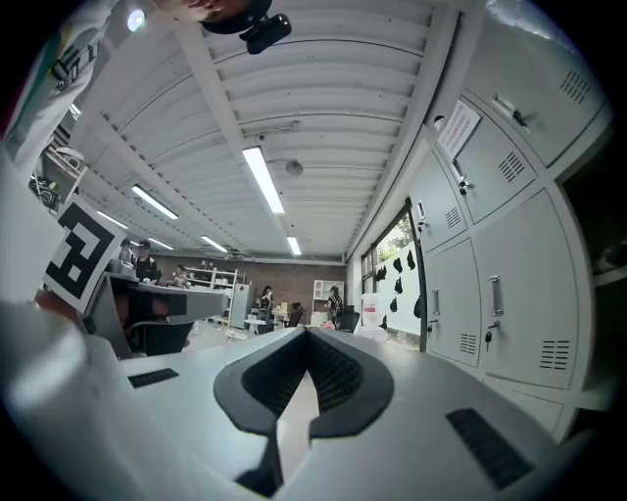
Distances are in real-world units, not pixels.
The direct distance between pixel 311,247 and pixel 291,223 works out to 1.39 metres.
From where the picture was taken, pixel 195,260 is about 4.93 metres away.
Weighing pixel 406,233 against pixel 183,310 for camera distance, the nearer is pixel 183,310.
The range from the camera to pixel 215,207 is 2.78 metres.
